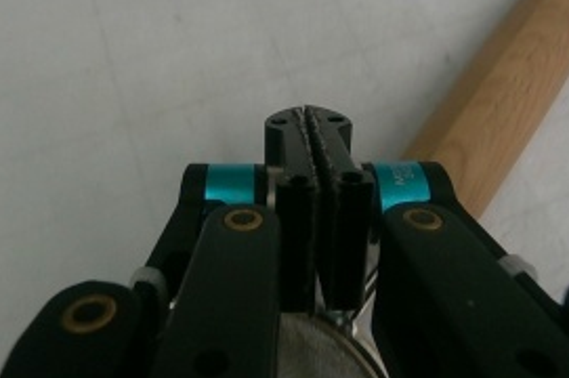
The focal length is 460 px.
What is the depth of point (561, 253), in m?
0.12
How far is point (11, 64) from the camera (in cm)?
13.5
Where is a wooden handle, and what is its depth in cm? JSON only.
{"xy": [473, 135], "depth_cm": 10.8}
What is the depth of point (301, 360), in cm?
9.0
